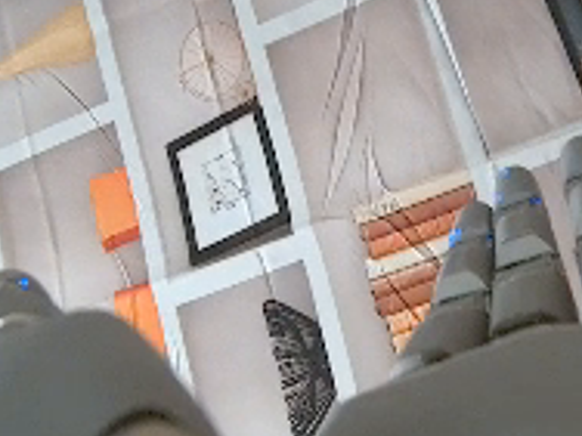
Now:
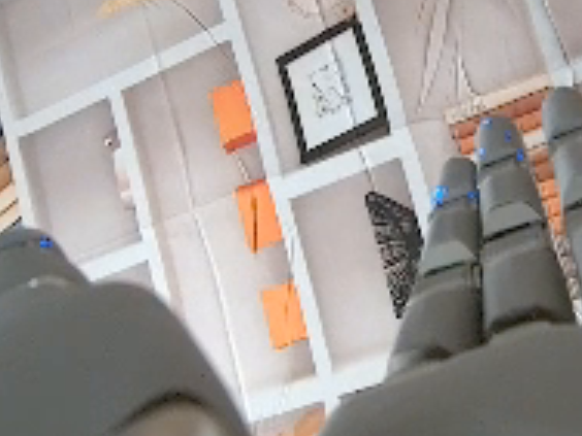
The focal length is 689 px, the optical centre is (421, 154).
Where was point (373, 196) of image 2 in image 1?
[271, 304]
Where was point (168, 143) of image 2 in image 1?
[39, 238]
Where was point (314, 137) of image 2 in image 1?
[207, 235]
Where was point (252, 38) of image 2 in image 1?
[139, 121]
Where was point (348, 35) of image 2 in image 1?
[247, 121]
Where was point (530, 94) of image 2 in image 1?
[448, 192]
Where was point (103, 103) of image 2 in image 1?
out of view
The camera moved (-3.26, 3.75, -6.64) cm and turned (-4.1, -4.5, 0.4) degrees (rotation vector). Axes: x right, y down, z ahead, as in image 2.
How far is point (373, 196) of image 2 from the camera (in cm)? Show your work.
Match in image 1: (271, 304)
Lens distortion: small, but non-square pixels can throw off triangulation
Depth ≈ 65.6 cm
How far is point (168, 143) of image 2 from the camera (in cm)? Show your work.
Match in image 1: (39, 238)
Lens distortion: small, but non-square pixels can throw off triangulation
Depth ≈ 72.5 cm
